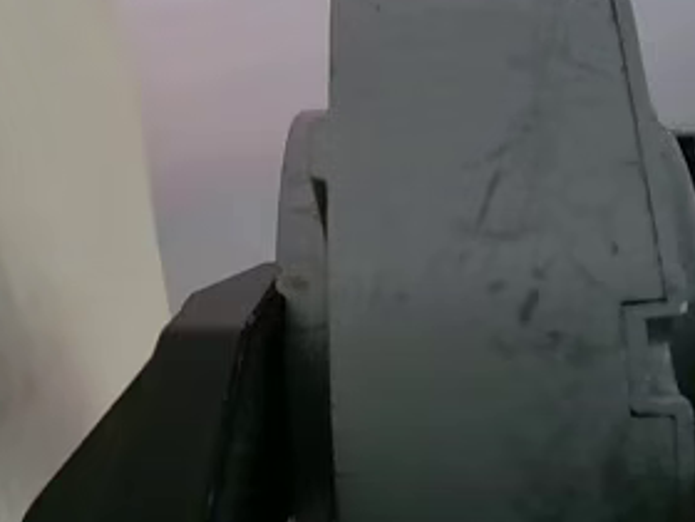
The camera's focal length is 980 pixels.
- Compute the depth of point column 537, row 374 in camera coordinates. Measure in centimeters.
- 8.0 cm.
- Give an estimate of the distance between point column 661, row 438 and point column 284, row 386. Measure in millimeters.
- 34 mm.
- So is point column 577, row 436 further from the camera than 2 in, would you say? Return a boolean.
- True
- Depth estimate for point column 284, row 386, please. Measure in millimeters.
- 91 mm.
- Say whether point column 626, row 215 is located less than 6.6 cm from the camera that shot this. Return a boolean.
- False
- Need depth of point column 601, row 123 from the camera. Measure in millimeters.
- 92 mm.
